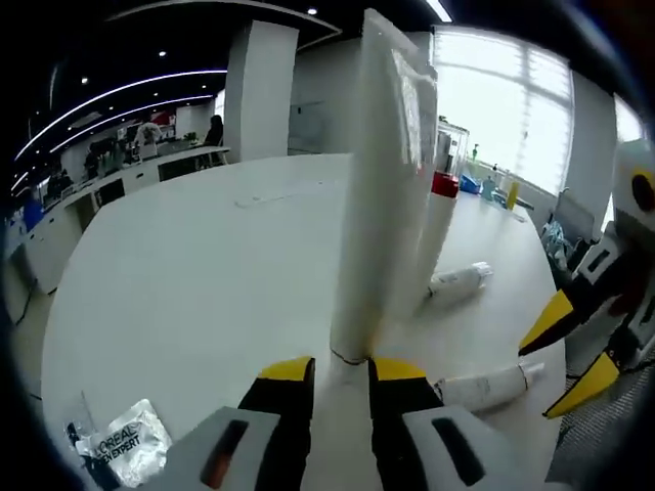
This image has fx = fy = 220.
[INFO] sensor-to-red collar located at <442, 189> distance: 123 mm
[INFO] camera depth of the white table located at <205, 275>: 212 mm
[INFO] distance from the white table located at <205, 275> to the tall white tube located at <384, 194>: 224 mm
